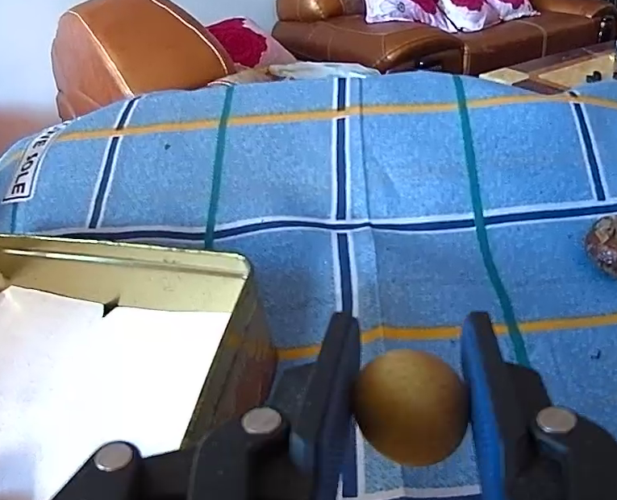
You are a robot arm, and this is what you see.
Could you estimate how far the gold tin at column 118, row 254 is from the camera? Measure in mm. 226 mm
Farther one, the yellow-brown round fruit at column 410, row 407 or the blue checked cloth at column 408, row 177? the blue checked cloth
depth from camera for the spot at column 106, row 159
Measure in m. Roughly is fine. 0.31 m
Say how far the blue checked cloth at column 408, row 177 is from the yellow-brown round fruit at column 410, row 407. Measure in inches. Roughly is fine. 8 in
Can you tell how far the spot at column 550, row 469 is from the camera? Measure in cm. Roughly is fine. 7 cm
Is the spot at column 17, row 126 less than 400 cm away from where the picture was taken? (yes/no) yes
